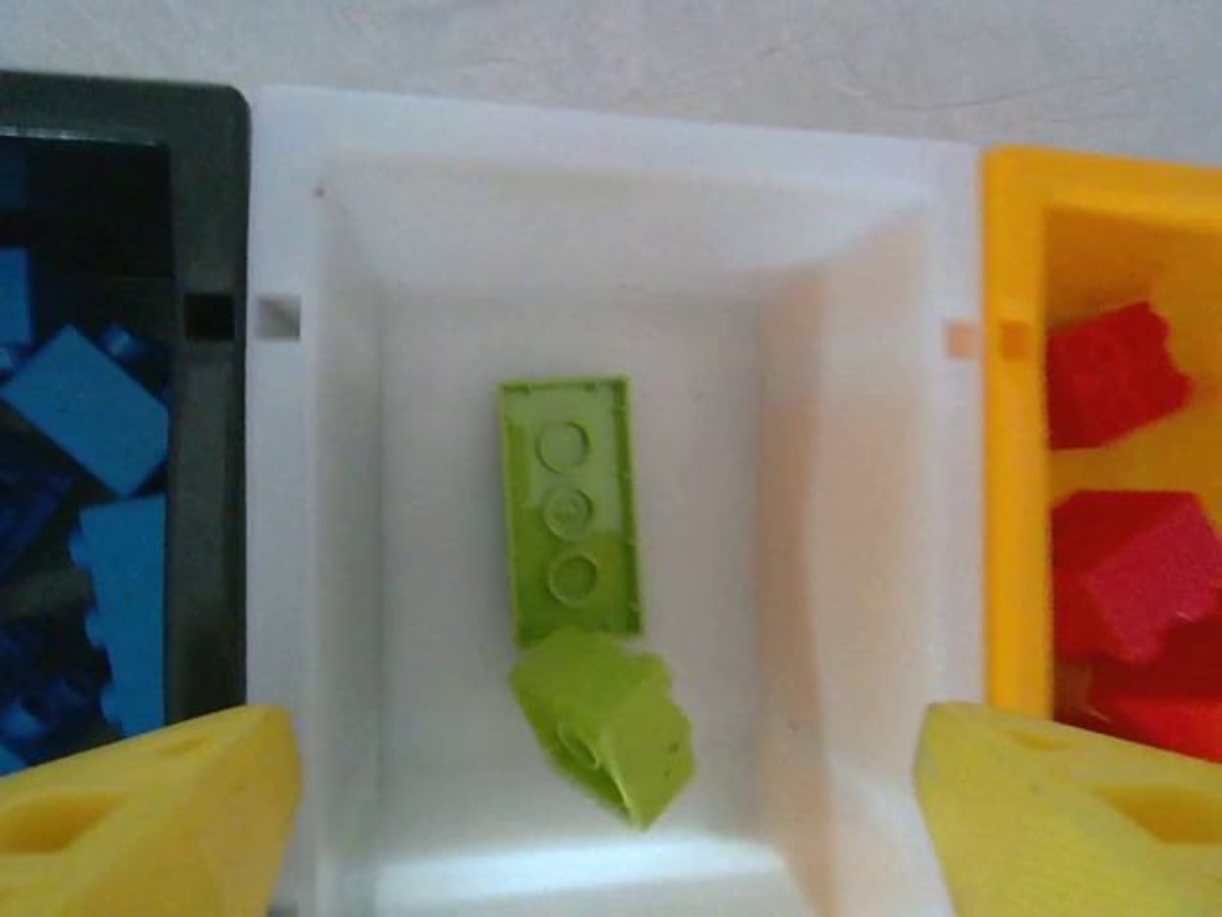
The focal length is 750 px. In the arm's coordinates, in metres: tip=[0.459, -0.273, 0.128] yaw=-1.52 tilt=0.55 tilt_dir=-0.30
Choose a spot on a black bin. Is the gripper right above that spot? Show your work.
Black bin: pixel (201, 113)
Spot straight below the gripper: (527, 627)
Gap right in the image ≈ -0.055 m
Gap up in the image ≈ 0.087 m
Image right, in the arm's axes = (cos(yaw), sin(yaw)) = (cos(-1.52), sin(-1.52)) = (0.051, -0.999)
Image up, in the arm's axes = (-sin(yaw), cos(yaw)) = (0.999, 0.051)
Move = gap right · image right + gap up · image up = -0.055 · (0.051, -0.999) + 0.087 · (0.999, 0.051) = (0.084, 0.059) m
New position = tip + move = (0.459, -0.273) + (0.084, 0.059) = (0.543, -0.214) m
Distance to move = √(0.084² + 0.059²) = 0.103 m
Lined up (within 0.02 m)? 0.103 ≥ 0.02, so no
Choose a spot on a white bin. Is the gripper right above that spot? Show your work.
White bin: pixel (842, 476)
Spot straight below the gripper: (527, 627)
Gap right in the image ≈ 0.063 m
Gap up in the image ≈ 0.036 m
Image right, in the arm's axes = (cos(yaw), sin(yaw)) = (cos(-1.52), sin(-1.52)) = (0.051, -0.999)
Image up, in the arm's axes = (-sin(yaw), cos(yaw)) = (0.999, 0.051)
Move = gap right · image right + gap up · image up = 0.063 · (0.051, -0.999) + 0.036 · (0.999, 0.051) = (0.039, -0.061) m
New position = tip + move = (0.459, -0.273) + (0.039, -0.061) = (0.498, -0.334) m
Distance to move = √(0.039² + (-0.061)²) = 0.072 m
Lined up (within 0.02 m)? 0.072 ≥ 0.02, so no
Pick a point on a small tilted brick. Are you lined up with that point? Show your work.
Small tilted brick: pixel (608, 749)
Spot straight below the gripper: (527, 627)
Gap right in the image ≈ 0.012 m
Gap up in the image ≈ -0.018 m
Image right, in the arm's axes = (cos(yaw), sin(yaw)) = (cos(-1.52), sin(-1.52)) = (0.051, -0.999)
Image up, in the arm's axes = (-sin(yaw), cos(yaw)) = (0.999, 0.051)
Move = gap right · image right + gap up · image up = 0.012 · (0.051, -0.999) + (-0.018) · (0.999, 0.051) = (-0.017, -0.013) m
New position = tip + move = (0.459, -0.273) + (-0.017, -0.013) = (0.442, -0.286) m
Distance to move = √((-0.017)² + (-0.013)²) = 0.021 m
Lined up (within 0.02 m)? 0.021 ≥ 0.02, so no
